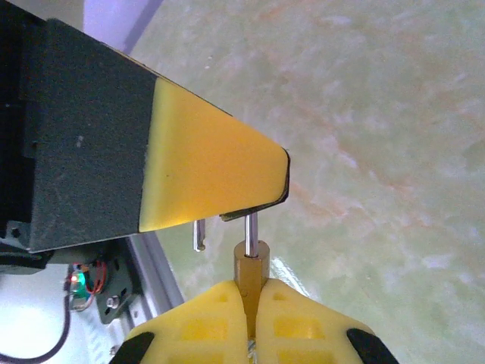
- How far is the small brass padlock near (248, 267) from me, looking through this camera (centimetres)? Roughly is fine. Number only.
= 9
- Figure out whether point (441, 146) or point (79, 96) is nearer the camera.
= point (79, 96)
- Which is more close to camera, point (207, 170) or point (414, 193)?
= point (207, 170)
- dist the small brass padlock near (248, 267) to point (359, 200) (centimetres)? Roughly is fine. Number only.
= 14
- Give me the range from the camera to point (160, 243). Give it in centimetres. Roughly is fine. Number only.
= 32
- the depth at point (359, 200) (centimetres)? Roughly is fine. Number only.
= 20
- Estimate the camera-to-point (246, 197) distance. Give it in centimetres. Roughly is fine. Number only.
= 8
